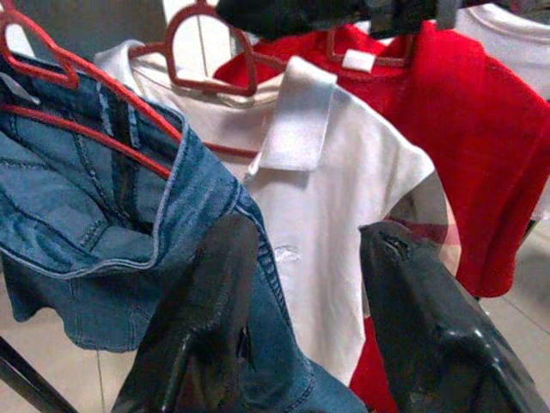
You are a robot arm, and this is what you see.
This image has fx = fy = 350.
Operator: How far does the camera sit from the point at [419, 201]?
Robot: 28.5 centimetres
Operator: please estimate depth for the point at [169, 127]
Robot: 17.6 centimetres
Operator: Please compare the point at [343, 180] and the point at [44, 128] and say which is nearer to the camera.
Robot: the point at [44, 128]
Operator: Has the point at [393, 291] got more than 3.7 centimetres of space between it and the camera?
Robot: yep
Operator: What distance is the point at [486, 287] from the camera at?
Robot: 38.0 centimetres
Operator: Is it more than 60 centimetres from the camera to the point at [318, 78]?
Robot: nope
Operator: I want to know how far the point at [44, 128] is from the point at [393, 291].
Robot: 25.4 centimetres
